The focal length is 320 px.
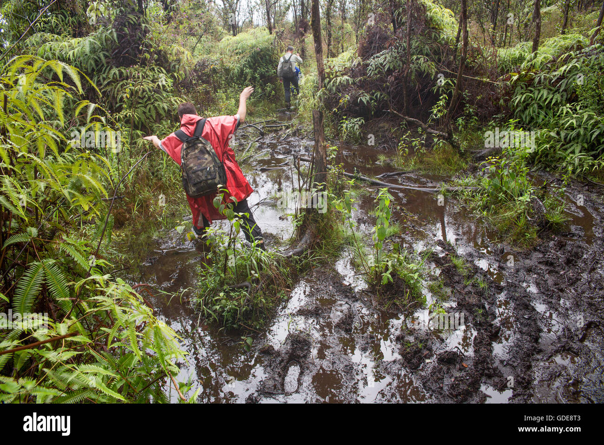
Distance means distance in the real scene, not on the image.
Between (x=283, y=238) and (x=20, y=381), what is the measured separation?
12.2 ft

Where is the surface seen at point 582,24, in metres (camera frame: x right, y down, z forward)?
(7.97, -5.62, 9.12)

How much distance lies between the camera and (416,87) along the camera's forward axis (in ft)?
25.8

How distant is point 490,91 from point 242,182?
6.38 m

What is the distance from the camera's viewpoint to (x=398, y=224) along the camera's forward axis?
4.73 meters

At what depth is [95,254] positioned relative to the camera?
209 cm

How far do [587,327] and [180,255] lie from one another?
4.56 metres

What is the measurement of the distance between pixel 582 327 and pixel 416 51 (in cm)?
713

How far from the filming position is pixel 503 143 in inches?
251

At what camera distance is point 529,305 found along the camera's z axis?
125 inches

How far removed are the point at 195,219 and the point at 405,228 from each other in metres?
2.92

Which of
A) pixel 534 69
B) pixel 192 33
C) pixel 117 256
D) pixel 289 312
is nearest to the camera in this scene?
pixel 289 312

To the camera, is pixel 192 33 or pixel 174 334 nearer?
pixel 174 334

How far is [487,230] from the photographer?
4508 mm

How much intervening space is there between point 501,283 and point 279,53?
11.5 m

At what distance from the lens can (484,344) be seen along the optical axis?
2.81 metres

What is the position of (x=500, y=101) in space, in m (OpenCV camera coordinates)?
(4.21, -2.56, 6.81)

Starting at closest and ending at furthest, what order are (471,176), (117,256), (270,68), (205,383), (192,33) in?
(205,383)
(117,256)
(471,176)
(192,33)
(270,68)

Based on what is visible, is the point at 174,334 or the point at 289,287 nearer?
the point at 174,334

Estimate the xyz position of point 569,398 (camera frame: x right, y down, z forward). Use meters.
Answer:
(1.91, 1.25, 2.29)

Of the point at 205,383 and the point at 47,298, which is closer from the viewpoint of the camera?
the point at 47,298

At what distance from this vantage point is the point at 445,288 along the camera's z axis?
3.51m

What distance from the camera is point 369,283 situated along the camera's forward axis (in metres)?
3.65
